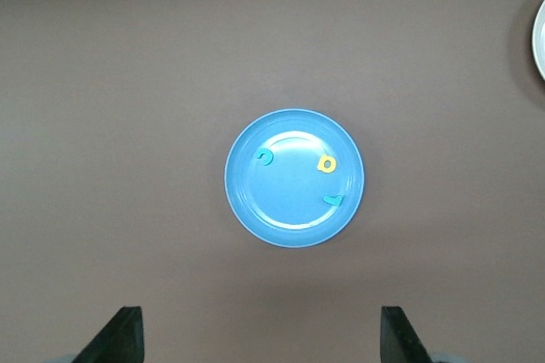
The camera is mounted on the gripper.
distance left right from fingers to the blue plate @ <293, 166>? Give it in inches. Looks like 0.6 in right.
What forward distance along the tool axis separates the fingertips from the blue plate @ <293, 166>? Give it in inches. 16.9 in from the fingertips.
